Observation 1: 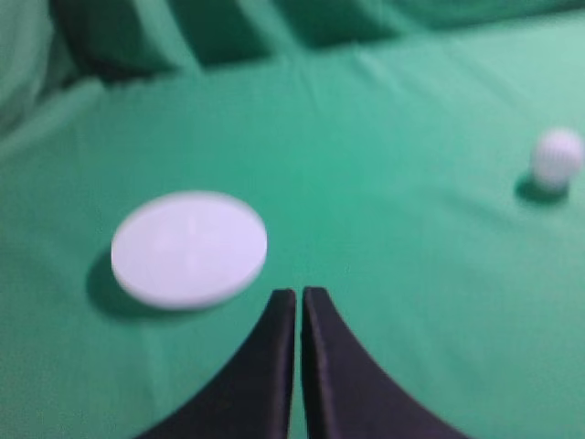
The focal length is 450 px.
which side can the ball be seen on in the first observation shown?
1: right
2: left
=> 1
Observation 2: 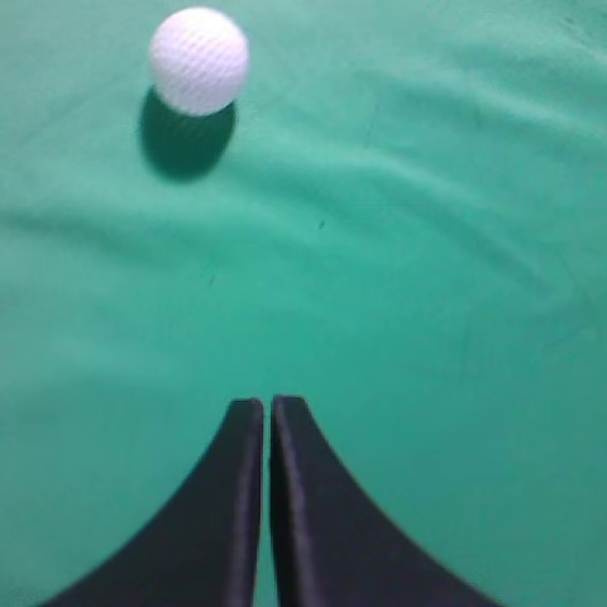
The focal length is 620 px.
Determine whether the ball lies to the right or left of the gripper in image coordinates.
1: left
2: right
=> 1
